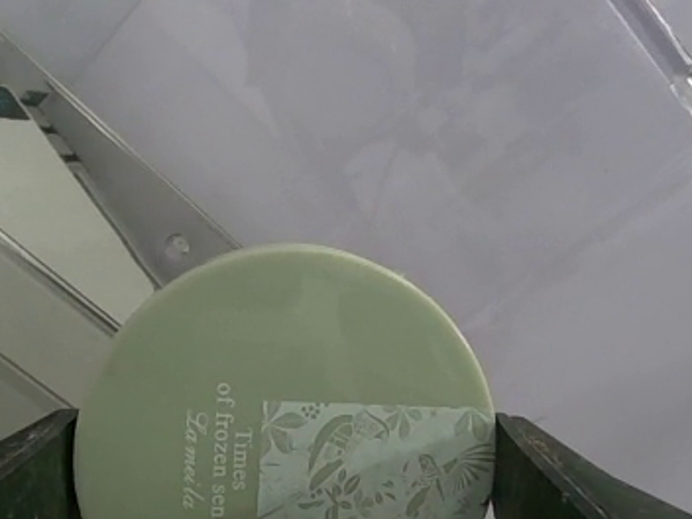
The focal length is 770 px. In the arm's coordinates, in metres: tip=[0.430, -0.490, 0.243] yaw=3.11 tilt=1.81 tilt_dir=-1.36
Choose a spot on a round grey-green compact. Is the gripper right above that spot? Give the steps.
Round grey-green compact: pixel (286, 451)
Spot straight below the gripper: (289, 422)
Gap right in the image ≈ -0.005 m
Gap up in the image ≈ -0.019 m
Image right, in the arm's axes = (cos(yaw), sin(yaw)) = (cos(3.11), sin(3.11)) = (-1.000, 0.032)
Image up, in the arm's axes = (-sin(yaw), cos(yaw)) = (-0.032, -1.000)
Move = gap right × image right + gap up × image up = -0.005 × (-1.000, 0.032) + (-0.019) × (-0.032, -1.000) = (0.006, 0.019) m
Goal = tip + move = (0.430, -0.490) + (0.006, 0.019) = (0.436, -0.471) m
Length of the move = √(0.006² + 0.019²) = 0.01992 m
Lined up (within 0.02 m)? 0.01992 < 0.02, so yes
